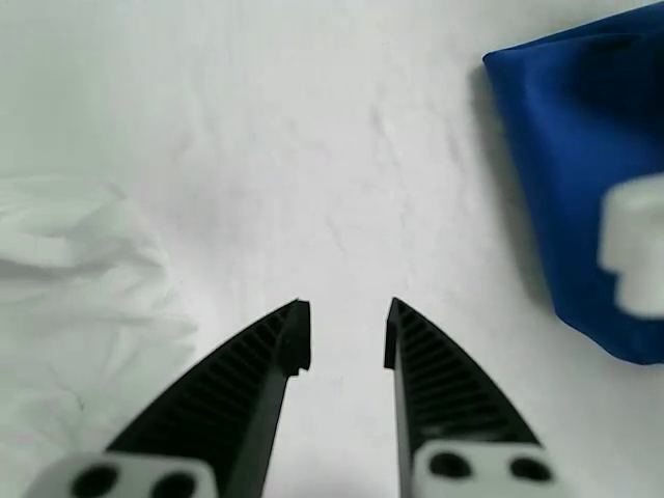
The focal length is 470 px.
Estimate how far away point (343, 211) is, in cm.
23.0
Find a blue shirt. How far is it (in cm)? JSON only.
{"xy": [591, 155], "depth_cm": 20.0}
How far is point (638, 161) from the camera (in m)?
0.20
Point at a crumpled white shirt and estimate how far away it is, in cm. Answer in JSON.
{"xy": [74, 301], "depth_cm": 24.9}
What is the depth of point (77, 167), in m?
0.24
